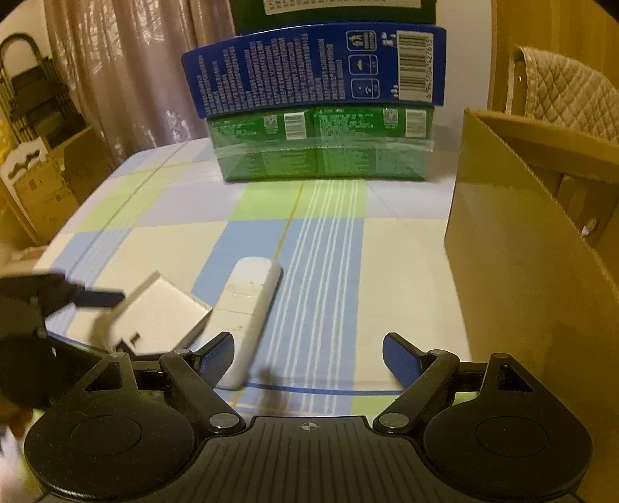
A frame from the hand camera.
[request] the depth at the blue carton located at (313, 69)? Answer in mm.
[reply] Approx. 242 mm.
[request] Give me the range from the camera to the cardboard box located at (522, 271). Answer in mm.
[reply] Approx. 105 mm.
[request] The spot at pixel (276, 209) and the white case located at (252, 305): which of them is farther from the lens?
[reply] The spot at pixel (276, 209).
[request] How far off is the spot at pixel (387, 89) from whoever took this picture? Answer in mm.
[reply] Approx. 245 mm.
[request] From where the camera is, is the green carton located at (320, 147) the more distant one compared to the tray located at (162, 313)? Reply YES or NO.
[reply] YES.
